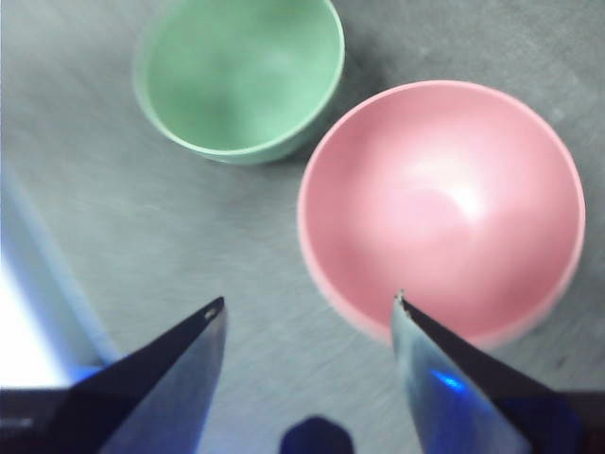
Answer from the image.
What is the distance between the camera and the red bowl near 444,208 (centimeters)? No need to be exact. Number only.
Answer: 31
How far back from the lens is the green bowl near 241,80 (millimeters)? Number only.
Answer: 362
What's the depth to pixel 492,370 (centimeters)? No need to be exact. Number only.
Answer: 8
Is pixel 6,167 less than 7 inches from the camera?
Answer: Nope.
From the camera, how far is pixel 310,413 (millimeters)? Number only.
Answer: 300
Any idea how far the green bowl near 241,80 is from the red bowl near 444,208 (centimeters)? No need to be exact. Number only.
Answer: 20
